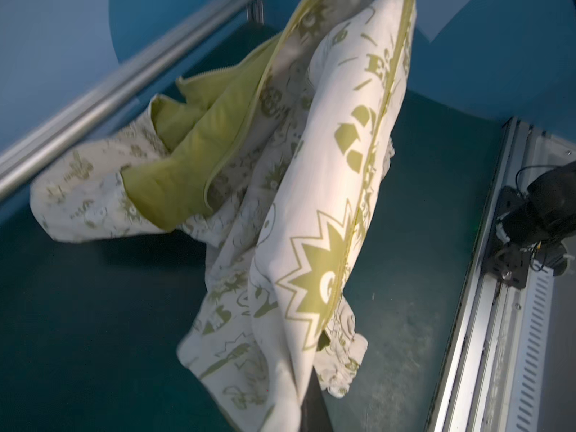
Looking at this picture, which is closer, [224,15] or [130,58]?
[130,58]

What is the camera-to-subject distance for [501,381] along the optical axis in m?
0.317

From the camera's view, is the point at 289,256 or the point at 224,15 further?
the point at 224,15

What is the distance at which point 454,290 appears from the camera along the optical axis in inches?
15.28

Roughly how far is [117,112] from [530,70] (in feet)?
2.595

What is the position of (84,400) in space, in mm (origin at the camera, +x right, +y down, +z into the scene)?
(-264, 224, 309)

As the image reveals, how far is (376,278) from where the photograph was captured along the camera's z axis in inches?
15.46

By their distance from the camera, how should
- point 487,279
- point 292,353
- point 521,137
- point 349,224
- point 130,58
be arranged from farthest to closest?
point 521,137
point 130,58
point 487,279
point 349,224
point 292,353

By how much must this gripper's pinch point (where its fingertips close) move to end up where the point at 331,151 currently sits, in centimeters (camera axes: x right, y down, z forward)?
(1.5, -8.3, 1.6)

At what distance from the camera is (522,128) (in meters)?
0.530

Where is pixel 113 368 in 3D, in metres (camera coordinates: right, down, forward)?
(-0.238, 0.194, 0.328)

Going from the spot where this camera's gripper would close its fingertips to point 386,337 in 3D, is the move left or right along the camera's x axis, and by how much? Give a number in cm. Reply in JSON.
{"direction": "right", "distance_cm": 14.7}

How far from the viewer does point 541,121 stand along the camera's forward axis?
20.40 inches

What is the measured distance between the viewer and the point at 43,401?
309 millimetres

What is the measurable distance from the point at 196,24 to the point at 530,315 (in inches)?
31.73

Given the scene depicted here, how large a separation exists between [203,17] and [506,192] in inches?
27.98

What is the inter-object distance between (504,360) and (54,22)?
0.783 meters

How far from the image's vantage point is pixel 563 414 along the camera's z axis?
301 millimetres

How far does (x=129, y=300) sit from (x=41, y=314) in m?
0.120

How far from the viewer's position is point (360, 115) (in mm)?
107

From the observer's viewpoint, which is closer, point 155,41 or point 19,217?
point 19,217

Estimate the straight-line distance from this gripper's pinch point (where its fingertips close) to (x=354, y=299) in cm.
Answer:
31.0

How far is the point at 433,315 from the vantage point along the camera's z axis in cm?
36.8

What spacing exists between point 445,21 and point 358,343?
1.922ft

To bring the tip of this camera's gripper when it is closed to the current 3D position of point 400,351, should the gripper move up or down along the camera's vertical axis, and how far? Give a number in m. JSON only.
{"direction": "down", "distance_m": 0.133}

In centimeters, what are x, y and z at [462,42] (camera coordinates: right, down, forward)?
(35.2, -32.5, 49.6)

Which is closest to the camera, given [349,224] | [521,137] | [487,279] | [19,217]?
[349,224]
